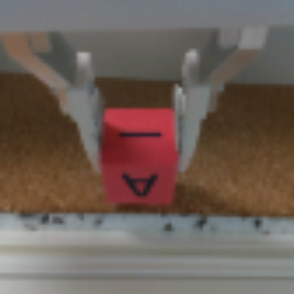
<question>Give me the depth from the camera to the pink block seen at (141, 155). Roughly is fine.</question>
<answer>170 millimetres.</answer>
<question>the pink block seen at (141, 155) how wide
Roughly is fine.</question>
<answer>34 millimetres.</answer>
